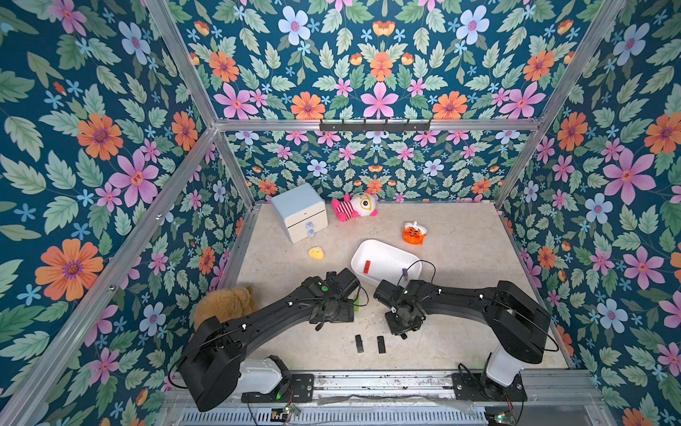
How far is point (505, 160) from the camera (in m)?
1.10
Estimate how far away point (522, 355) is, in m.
0.47
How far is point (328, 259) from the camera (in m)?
1.03
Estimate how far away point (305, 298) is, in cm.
55.4
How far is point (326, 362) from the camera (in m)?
0.81
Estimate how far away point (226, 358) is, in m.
0.40
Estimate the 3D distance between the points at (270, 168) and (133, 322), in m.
0.71
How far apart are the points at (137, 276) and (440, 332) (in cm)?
88.2
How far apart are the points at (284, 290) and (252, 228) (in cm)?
36.3
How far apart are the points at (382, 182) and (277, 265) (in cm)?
57.8
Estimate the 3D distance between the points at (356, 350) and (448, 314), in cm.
37.3
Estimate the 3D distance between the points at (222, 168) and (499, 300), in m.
1.07
